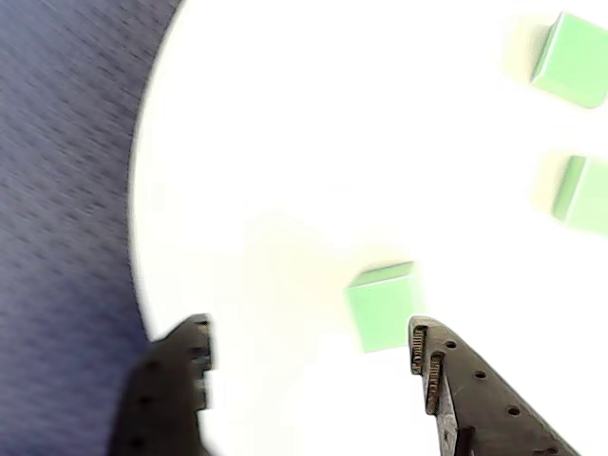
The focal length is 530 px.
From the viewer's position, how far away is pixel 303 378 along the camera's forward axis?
19.1 cm

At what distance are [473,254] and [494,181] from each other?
0.026m

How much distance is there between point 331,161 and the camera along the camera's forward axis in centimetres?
18.2

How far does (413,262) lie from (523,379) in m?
0.062

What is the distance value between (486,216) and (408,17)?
0.248 feet

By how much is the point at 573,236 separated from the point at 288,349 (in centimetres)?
11.3

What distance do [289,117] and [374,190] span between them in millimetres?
40

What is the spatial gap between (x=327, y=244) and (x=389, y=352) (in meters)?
0.045

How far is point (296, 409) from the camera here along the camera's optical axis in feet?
0.632

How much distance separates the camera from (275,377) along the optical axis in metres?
0.193

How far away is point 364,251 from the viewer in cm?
18.3

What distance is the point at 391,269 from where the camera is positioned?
17.3 cm

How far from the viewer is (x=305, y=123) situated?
18.2cm

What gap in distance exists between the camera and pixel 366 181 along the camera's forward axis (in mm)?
181

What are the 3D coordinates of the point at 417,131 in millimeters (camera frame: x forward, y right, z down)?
(176, 26, -32)

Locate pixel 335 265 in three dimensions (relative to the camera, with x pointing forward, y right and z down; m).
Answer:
(0.185, -0.002, 0.014)

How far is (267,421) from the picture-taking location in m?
0.195

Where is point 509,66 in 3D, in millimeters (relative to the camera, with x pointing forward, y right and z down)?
(167, 59, -55)
